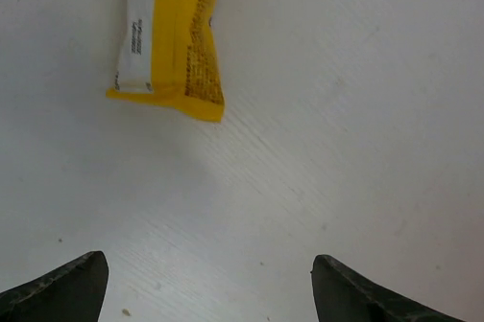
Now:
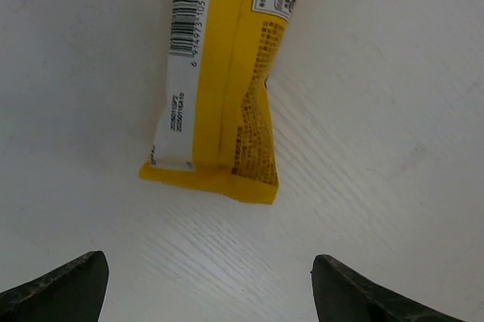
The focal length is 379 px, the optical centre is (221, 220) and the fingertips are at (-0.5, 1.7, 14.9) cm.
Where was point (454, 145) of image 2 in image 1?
[367, 80]
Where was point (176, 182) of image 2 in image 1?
[137, 100]
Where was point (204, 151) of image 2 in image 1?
[160, 71]
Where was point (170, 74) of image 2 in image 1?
[129, 3]
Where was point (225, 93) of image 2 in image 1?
[176, 18]
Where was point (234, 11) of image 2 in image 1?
out of view
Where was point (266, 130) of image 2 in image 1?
[212, 56]
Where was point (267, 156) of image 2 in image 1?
[213, 76]
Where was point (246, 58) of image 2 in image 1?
out of view
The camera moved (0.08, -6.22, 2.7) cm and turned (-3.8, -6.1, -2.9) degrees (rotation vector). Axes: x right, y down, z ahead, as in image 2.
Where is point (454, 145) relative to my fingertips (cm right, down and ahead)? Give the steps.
Match in image 1: (367, 80)
Lens distortion: small
Without the rotation = (367, 80) rotated by (3.8, 6.1, 2.9) degrees = (429, 52)
Disparity in y = 52 - 145 = -93 px
Pixels from centre = 52 - 220 = -168 px
Depth = (focal length * move down - pixels from centre * move ahead) / disparity = (379 * (-6.22) - (-168) * 2.7) / (-93) = (-2357.38 - (-453.6)) / (-93) = -1903.78 / (-93) = 20.5 cm
Right of the camera: about 12.8 cm
Down from the camera: about -4.1 cm
Offset = (right, down, depth) - fingertips = (12.8, -4.1, 20.5) - (-0.5, 1.7, 14.9) = (13.3, -5.8, 5.6) cm
If I closed now, would that point be between the fingertips? no
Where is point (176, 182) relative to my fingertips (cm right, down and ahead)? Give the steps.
Match in image 1: (137, 100)
Lens distortion: small
Without the rotation = (137, 100) rotated by (3.8, 6.1, 2.9) degrees = (184, 71)
Disparity in y = 71 - 182 = -111 px
Pixels from centre = 71 - 220 = -149 px
Depth = (focal length * move down - pixels from centre * move ahead) / disparity = (379 * (-6.22) - (-149) * 2.7) / (-111) = (-2357.38 - (-402.3)) / (-111) = -1955.08 / (-111) = 17.6 cm
Right of the camera = (x - centre x) * depth / focal length = (176 - 221) * 17.6 / 379 = -2.1 cm
Down from the camera = (y - centre y) * depth / focal length = (182 - 220) * 17.6 / 379 = -1.8 cm
Offset = (right, down, depth) - fingertips = (-2.1, -1.8, 17.6) - (-0.5, 1.7, 14.9) = (-1.6, -3.5, 2.7) cm
If I closed now, would that point be between the fingertips? no
